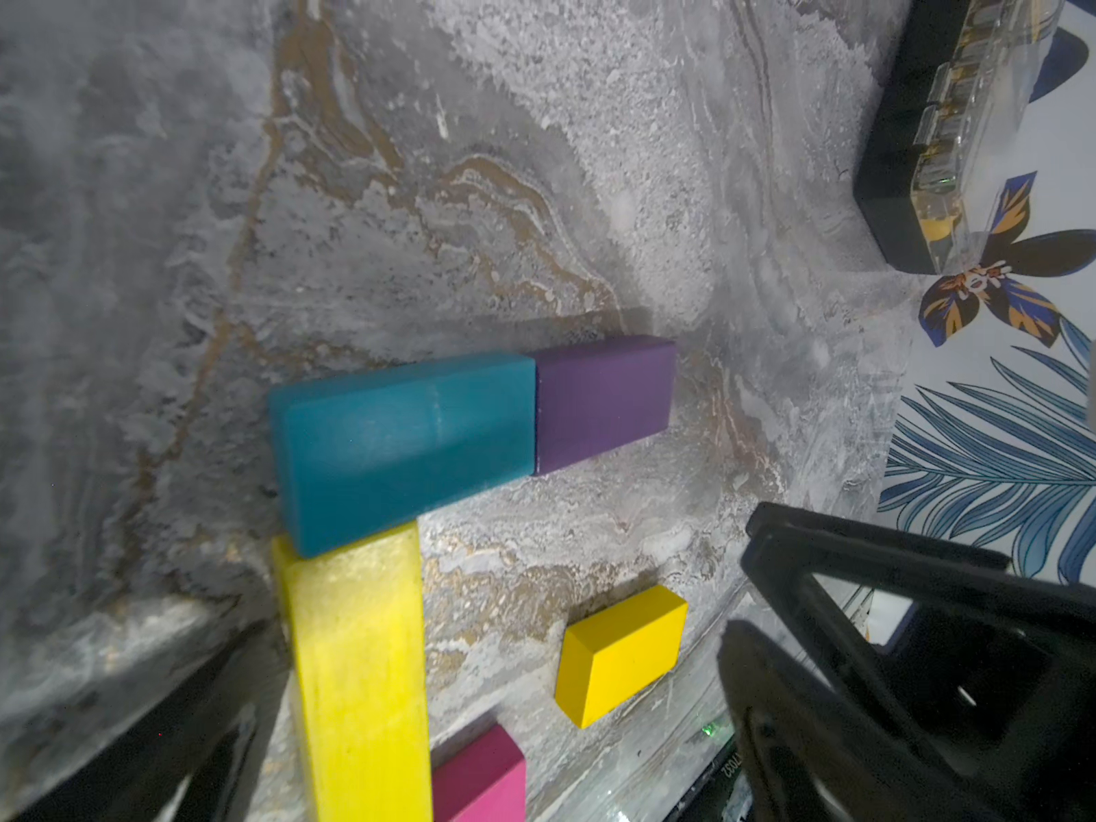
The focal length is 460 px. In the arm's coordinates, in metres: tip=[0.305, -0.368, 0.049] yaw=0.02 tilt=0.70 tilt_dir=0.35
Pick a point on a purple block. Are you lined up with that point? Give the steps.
Purple block: pixel (601, 383)
Going straight down, the gripper lands at: (417, 562)
Error right in the image ≈ 0.051 m
Error up in the image ≈ 0.042 m
Image right, in the arm's axes = (cos(yaw), sin(yaw)) = (cos(0.02), sin(0.02)) = (1.000, 0.020)
Image up, in the arm's axes = (-sin(yaw), cos(yaw)) = (-0.020, 1.000)
Move = error right · image right + error up · image up = 0.051 · (1.000, 0.020) + 0.042 · (-0.020, 1.000) = (0.050, 0.043) m
New position = tip + move = (0.305, -0.368) + (0.050, 0.043) = (0.355, -0.325) m
Length of the move = √(0.050² + 0.043²) = 0.066 m
Lined up (within 0.02 m)? 0.066 ≥ 0.02, so no
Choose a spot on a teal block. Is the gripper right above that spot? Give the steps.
Teal block: pixel (396, 440)
Going straight down, the gripper lands at: (417, 562)
Error right in the image ≈ -0.011 m
Error up in the image ≈ 0.040 m
Image right, in the arm's axes = (cos(yaw), sin(yaw)) = (cos(0.02), sin(0.02)) = (1.000, 0.020)
Image up, in the arm's axes = (-sin(yaw), cos(yaw)) = (-0.020, 1.000)
Move = error right · image right + error up · image up = -0.011 · (1.000, 0.020) + 0.040 · (-0.020, 1.000) = (-0.012, 0.040) m
New position = tip + move = (0.305, -0.368) + (-0.012, 0.040) = (0.293, -0.328) m
Length of the move = √((-0.012)² + 0.040²) = 0.042 m
Lined up (within 0.02 m)? 0.042 ≥ 0.02, so no
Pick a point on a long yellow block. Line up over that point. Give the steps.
Long yellow block: pixel (350, 594)
Going straight down, the gripper lands at: (417, 562)
Error right in the image ≈ -0.023 m
Error up in the image ≈ 0.009 m, after correcting for the viewing angle (in raw pixels, the point is below the landing spot)
Image right, in the arm's axes = (cos(yaw), sin(yaw)) = (cos(0.02), sin(0.02)) = (1.000, 0.020)
Image up, in the arm's axes = (-sin(yaw), cos(yaw)) = (-0.020, 1.000)
Move = error right · image right + error up · image up = -0.023 · (1.000, 0.020) + 0.009 · (-0.020, 1.000) = (-0.023, 0.009) m
New position = tip + move = (0.305, -0.368) + (-0.023, 0.009) = (0.282, -0.359) m
Length of the move = √((-0.023)² + 0.009²) = 0.025 m
Lined up before the move (within 0.02 m)? 0.025 ≥ 0.02, so no
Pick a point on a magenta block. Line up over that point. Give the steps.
Magenta block: pixel (478, 783)
Going straight down, the gripper lands at: (417, 562)
Error right in the image ≈ 0.010 m
Error up in the image ≈ -0.069 m
Image right, in the arm's axes = (cos(yaw), sin(yaw)) = (cos(0.02), sin(0.02)) = (1.000, 0.020)
Image up, in the arm's axes = (-sin(yaw), cos(yaw)) = (-0.020, 1.000)
Move = error right · image right + error up · image up = 0.010 · (1.000, 0.020) + (-0.069) · (-0.020, 1.000) = (0.011, -0.069) m
New position = tip + move = (0.305, -0.368) + (0.011, -0.069) = (0.316, -0.437) m
Length of the move = √(0.011² + (-0.069)²) = 0.070 m
Lined up before the move (within 0.02 m)? 0.070 ≥ 0.02, so no
